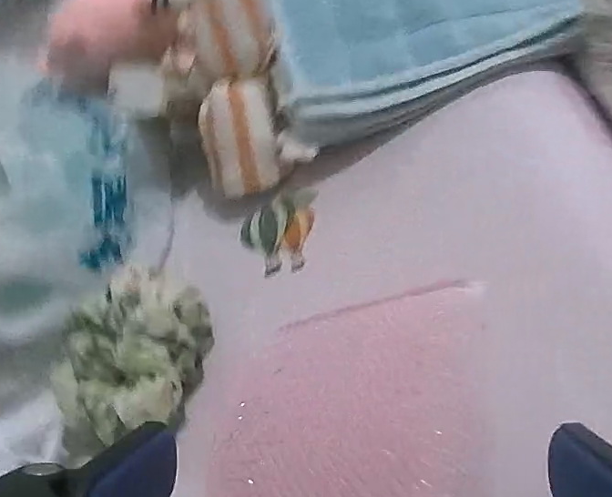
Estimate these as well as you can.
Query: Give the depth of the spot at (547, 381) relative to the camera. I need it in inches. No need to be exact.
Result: 8 in
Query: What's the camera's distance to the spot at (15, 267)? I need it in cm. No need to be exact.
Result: 31 cm
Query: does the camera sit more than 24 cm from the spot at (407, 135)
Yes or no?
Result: yes
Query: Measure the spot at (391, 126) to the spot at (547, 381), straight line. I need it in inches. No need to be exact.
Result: 6 in
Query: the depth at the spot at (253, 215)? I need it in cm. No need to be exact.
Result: 34 cm
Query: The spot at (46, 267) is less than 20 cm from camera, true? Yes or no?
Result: no
